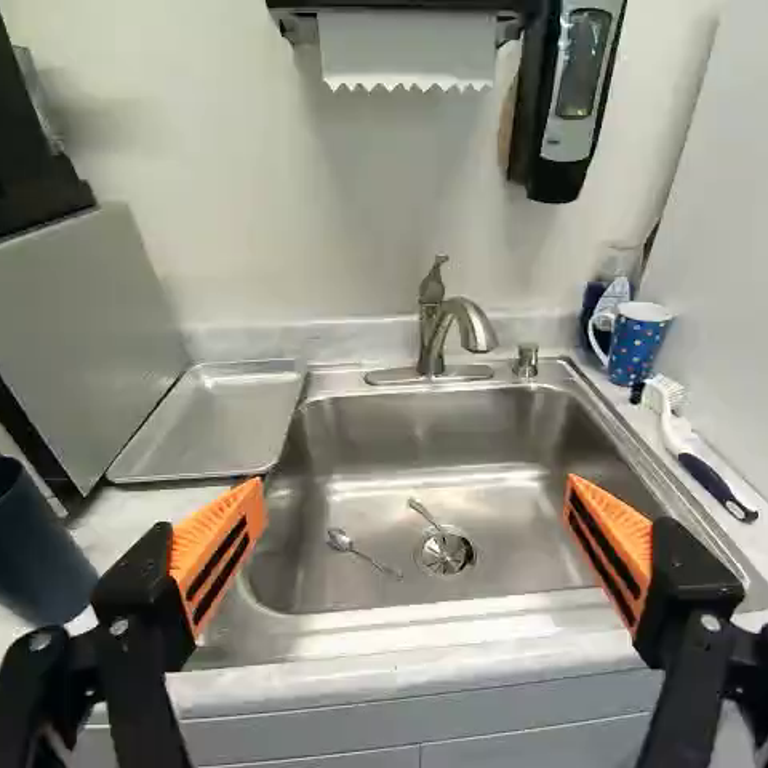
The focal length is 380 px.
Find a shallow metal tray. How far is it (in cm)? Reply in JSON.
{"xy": [221, 423], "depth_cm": 66.5}
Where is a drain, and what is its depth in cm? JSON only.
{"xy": [445, 552], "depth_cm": 69.8}
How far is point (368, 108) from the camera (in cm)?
60.4
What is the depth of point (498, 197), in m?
0.699
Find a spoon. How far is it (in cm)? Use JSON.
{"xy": [341, 543], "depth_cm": 69.5}
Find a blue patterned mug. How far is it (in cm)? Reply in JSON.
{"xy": [644, 320], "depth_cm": 66.3}
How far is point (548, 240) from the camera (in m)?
0.749
